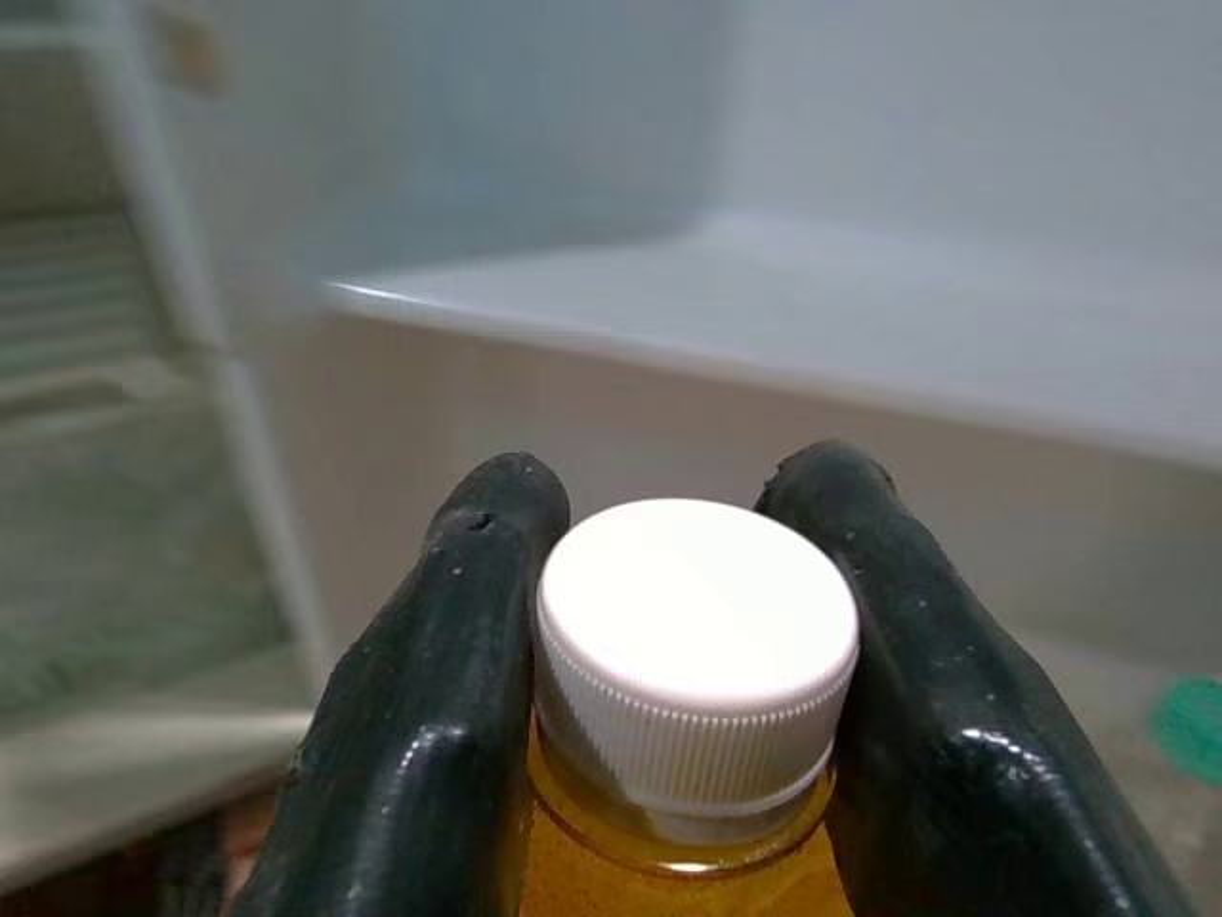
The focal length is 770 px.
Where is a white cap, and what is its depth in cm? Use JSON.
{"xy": [697, 654], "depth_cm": 6.2}
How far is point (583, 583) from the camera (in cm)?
6.9
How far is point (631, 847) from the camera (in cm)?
6.7
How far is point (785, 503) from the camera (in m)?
0.088
